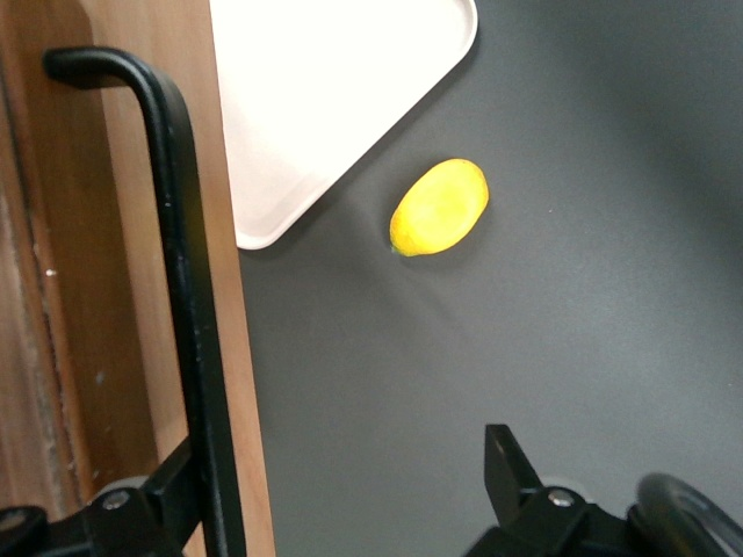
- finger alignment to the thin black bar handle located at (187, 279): left by 4 centimeters, up by 6 centimeters
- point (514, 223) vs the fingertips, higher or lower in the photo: higher
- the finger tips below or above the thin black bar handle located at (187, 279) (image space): below
